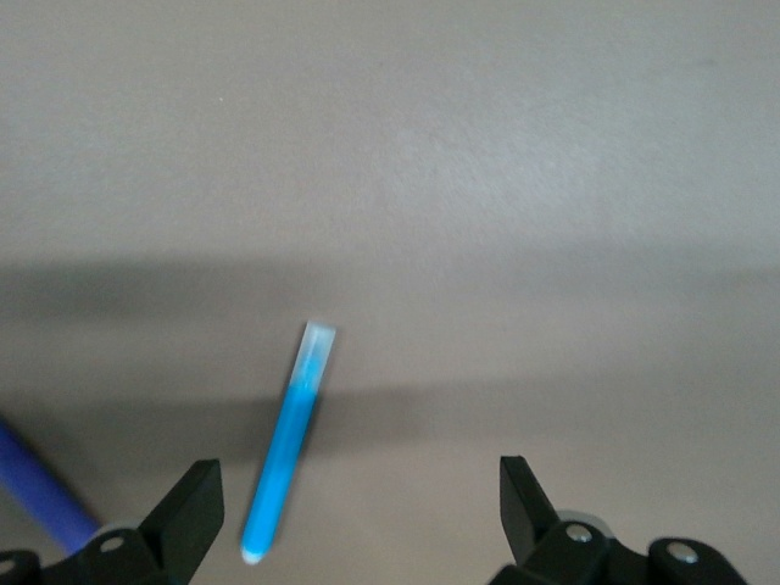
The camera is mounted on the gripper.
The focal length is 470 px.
How much left-right adjustment before the fingers are lined up with the blue marker at (289,444)? I need it in centimeters. A rough figure will do. Number only. Count right as positive.
Answer:
-4
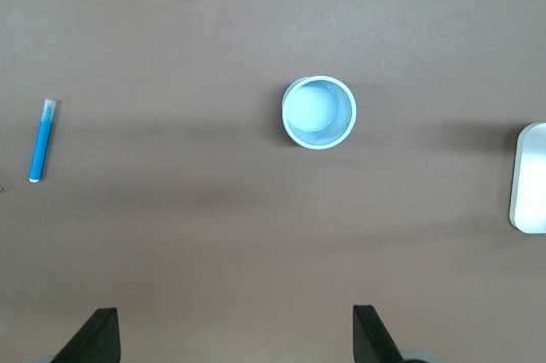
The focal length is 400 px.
How much left-right adjustment before the fingers are lined up with the pale blue cup at (320,113)? I need it in centimeters. A rough figure will do. Number only. Positive means right.
Answer:
+10
